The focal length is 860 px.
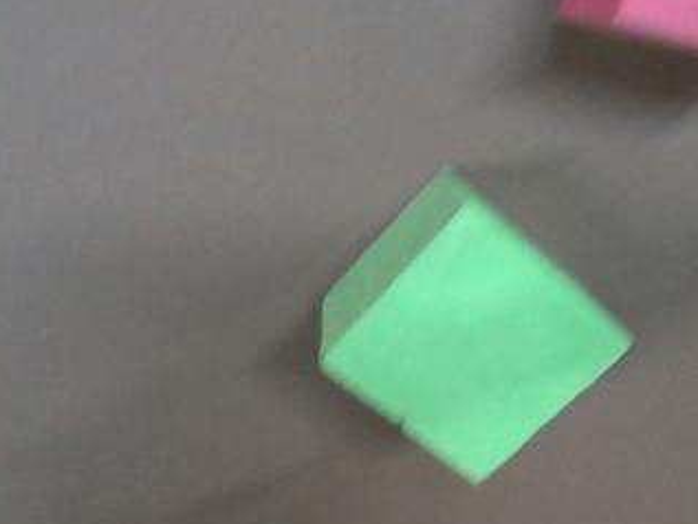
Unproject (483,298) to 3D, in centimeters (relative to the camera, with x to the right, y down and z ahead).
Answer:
(3.5, 1.0, 22.5)

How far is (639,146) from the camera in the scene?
275 millimetres

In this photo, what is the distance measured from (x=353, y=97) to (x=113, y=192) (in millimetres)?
84

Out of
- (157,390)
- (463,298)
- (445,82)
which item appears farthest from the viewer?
(157,390)

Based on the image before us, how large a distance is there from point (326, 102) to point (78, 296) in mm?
107

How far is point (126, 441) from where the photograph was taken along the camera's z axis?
0.303 metres

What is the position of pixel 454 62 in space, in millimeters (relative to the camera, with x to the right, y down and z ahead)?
(33, -62, 268)

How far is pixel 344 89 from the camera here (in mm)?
270

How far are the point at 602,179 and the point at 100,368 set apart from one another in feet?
0.595

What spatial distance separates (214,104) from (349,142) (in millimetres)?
44

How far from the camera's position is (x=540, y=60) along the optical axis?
0.268 metres

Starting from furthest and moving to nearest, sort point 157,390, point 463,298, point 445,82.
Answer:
1. point 157,390
2. point 445,82
3. point 463,298

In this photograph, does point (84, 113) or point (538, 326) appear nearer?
point (538, 326)

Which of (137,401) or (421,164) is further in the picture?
(137,401)

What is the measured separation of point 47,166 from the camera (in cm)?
27.7

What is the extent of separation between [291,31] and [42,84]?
0.081 meters

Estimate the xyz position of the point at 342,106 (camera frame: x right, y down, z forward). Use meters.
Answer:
(-0.002, -0.049, 0.272)

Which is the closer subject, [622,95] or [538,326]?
[538,326]

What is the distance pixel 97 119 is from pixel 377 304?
4.52 inches

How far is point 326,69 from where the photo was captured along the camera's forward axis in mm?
269

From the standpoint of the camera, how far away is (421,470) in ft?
1.002

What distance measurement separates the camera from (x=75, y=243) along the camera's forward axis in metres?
0.284

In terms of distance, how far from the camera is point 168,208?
11.05 inches
